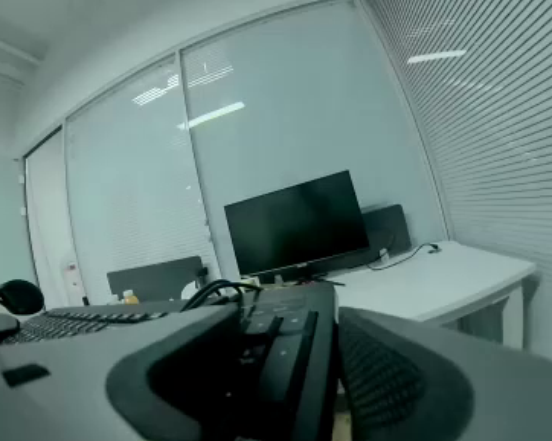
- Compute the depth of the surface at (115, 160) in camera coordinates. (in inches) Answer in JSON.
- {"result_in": 57.4}
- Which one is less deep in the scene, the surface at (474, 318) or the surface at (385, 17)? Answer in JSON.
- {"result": "surface at (474, 318)"}
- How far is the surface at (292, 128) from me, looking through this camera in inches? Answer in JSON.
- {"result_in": 46.9}
